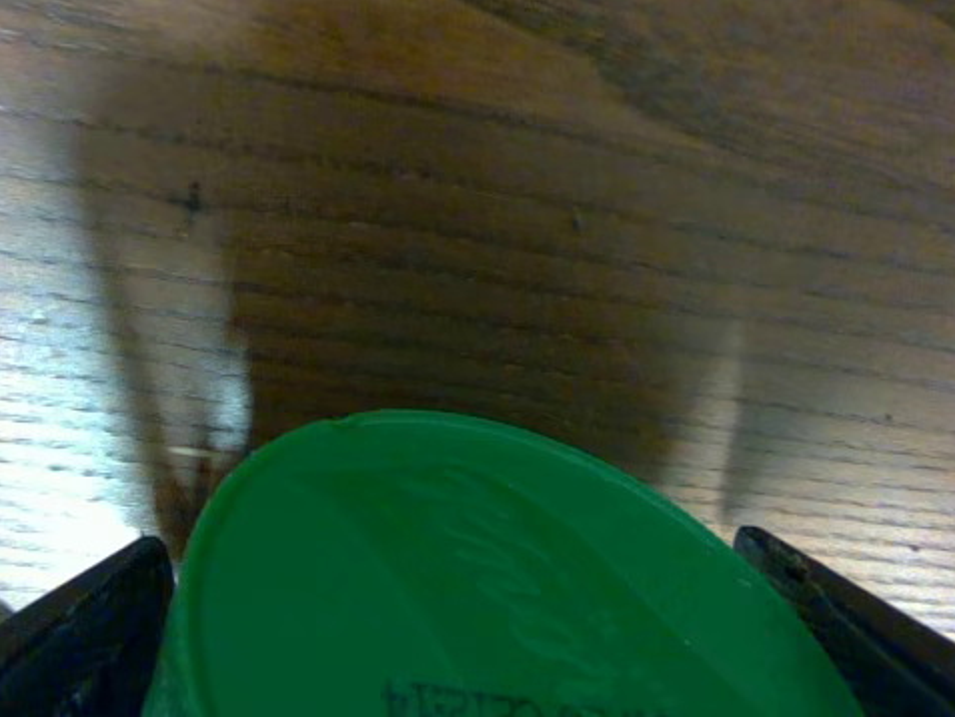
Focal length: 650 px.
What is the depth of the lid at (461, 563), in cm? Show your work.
Actual size ≈ 6.4 cm
Edge pixels: (187, 563), (745, 563)
Size in pixels = 745 - 187 = 558 px
Distance from the camera = focal length · actual size / size in pixels = 650 · 6.4 / 558 = 7.5 cm
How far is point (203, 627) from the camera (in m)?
0.062
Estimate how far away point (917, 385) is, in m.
0.095
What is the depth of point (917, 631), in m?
0.066
